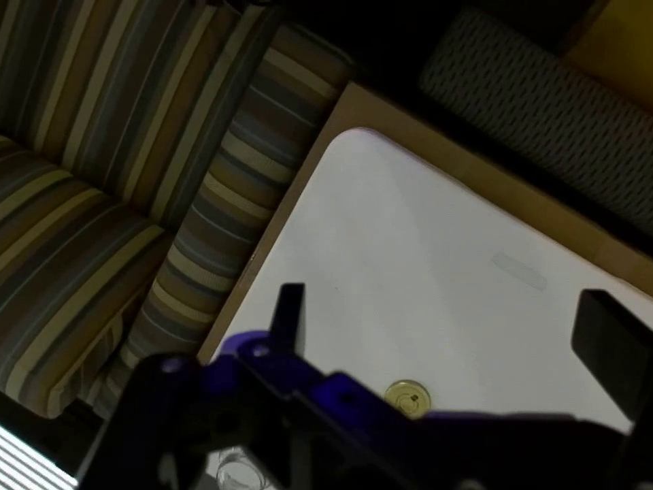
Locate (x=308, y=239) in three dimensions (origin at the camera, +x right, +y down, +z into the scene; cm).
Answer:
(-2.4, -0.8, 69.1)

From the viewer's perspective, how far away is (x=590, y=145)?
65.7 centimetres

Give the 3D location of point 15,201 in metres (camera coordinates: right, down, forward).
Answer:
(-0.530, -0.074, 0.886)

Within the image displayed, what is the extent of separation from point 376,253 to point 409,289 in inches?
2.65

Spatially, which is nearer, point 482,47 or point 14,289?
point 482,47

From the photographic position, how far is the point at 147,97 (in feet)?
3.11

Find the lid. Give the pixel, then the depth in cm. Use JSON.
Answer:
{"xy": [407, 399], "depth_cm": 71.3}

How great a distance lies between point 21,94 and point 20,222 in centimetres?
30.1

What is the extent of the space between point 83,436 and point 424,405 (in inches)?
32.18

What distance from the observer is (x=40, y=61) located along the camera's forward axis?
98.4 centimetres

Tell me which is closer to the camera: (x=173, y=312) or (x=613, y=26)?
(x=613, y=26)

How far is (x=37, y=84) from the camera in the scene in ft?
3.27

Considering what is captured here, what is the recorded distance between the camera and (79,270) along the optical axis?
0.85 metres

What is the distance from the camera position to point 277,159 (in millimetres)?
728

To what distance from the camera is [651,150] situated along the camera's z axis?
2.109ft

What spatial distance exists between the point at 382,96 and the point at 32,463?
108.9cm

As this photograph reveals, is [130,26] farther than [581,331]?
Yes

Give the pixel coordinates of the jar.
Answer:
(240, 471)

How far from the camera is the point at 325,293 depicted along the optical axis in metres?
0.71
